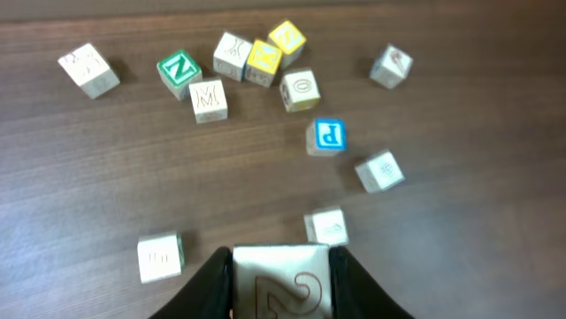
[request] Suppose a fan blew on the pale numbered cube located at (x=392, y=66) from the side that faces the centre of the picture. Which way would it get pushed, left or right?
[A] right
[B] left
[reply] [A]
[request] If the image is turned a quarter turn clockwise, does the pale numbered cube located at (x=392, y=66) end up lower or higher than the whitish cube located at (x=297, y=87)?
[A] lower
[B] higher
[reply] [A]
